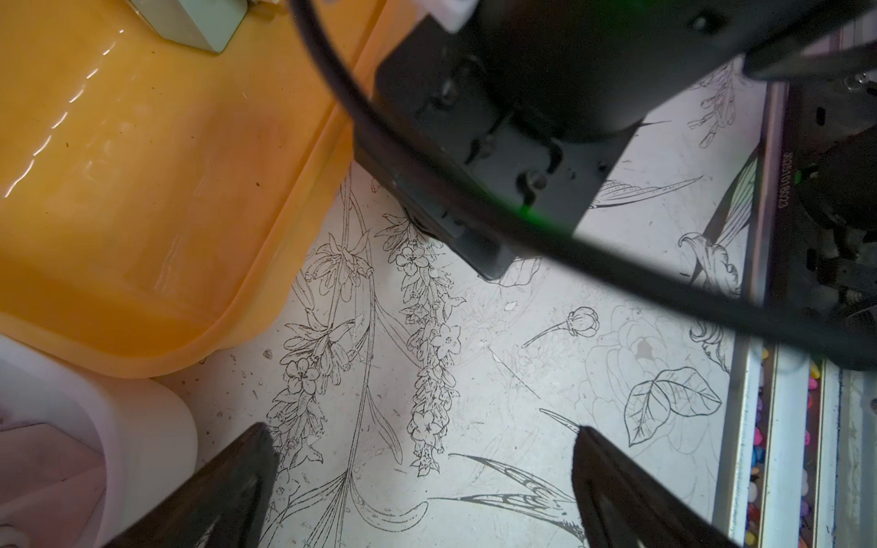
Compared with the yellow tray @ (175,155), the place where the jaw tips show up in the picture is lower.
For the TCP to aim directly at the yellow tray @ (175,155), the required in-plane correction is 180 mm left and 56 mm up.
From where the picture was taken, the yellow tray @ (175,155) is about 222 mm away.
